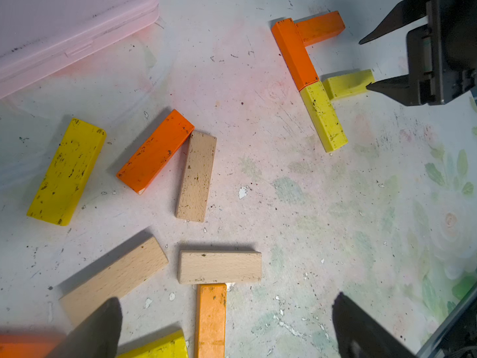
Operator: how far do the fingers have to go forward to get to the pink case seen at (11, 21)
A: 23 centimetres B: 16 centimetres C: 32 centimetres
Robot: B
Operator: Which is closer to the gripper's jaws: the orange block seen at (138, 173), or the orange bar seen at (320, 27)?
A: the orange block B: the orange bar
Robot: A
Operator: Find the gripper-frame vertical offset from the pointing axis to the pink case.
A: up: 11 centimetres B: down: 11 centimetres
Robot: A
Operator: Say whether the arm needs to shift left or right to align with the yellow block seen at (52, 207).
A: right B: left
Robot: B
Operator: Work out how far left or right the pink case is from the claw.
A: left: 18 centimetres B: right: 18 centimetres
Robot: A
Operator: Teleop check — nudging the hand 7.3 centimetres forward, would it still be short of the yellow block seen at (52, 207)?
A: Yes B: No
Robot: A
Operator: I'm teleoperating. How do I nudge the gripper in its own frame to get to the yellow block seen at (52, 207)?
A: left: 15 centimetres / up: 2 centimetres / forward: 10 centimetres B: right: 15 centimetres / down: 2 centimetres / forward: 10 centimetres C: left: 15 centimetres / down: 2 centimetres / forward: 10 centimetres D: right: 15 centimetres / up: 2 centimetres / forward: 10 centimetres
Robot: C
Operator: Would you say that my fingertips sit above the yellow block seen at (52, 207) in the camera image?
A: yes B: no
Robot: B
